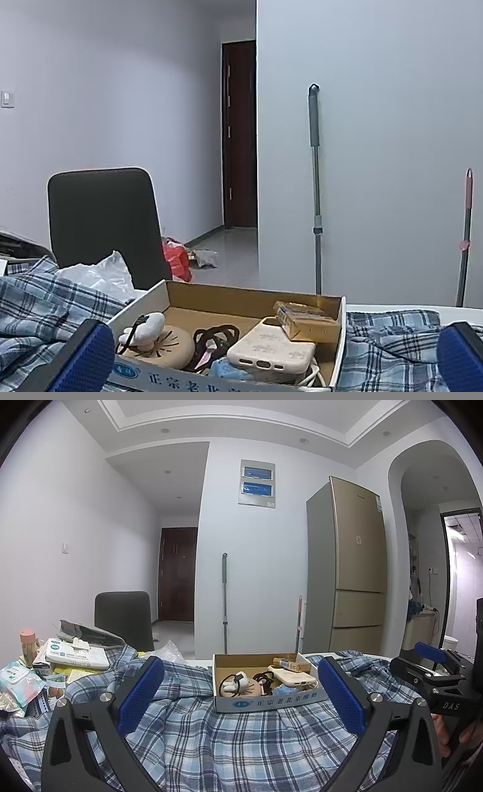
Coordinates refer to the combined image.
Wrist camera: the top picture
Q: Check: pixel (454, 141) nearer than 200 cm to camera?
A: yes
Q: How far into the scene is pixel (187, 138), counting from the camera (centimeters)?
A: 364.0 cm or so.
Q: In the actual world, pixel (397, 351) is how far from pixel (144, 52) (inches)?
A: My estimate is 117.4 in.
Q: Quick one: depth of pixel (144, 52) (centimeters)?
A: Its depth is about 286.7 cm.
